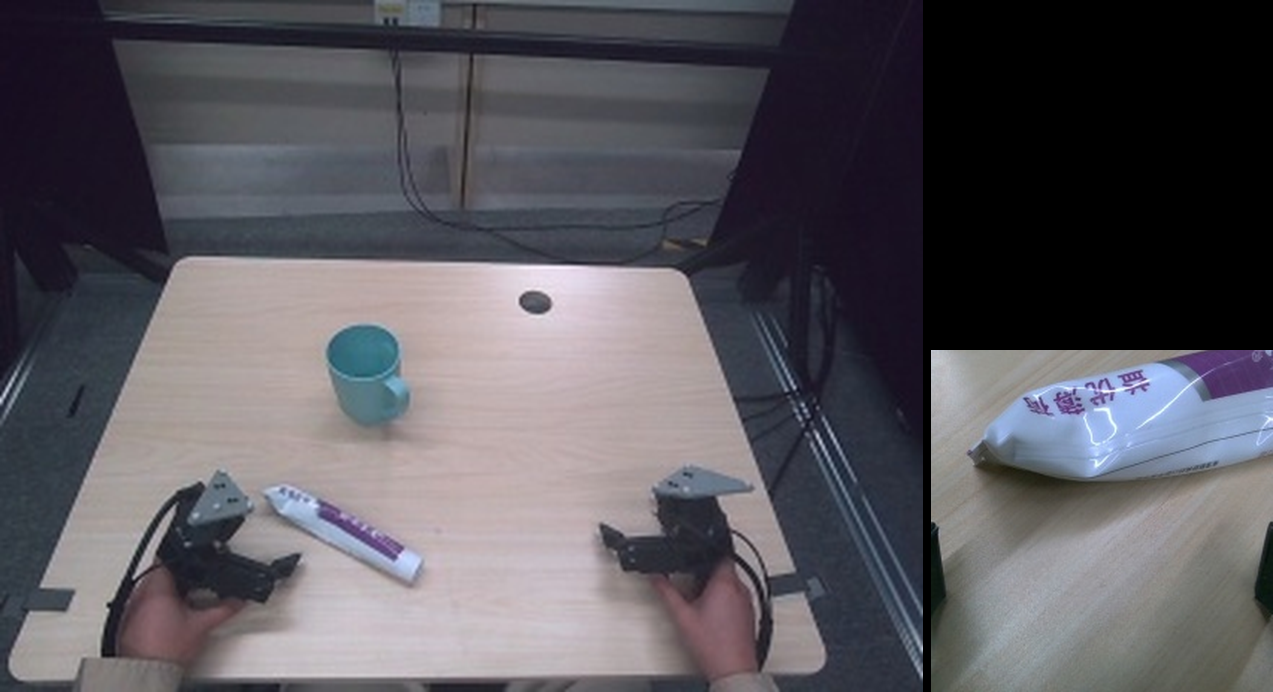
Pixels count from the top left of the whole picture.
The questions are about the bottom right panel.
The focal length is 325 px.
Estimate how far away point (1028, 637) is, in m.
0.092
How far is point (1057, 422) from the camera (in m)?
0.088
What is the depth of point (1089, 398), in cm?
9.2
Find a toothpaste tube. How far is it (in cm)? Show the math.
Position in the image: (1190, 416)
Endpoints: (1168, 360), (1192, 471)
Size in pixels = sqrt((1192 - 1168)**2 + (471 - 360)**2) = 114 px
Physical size ~ 3.5 cm
Distance = focal length * physical size / size in pixels = 325 * 3.5 / 114 = 10.0 cm
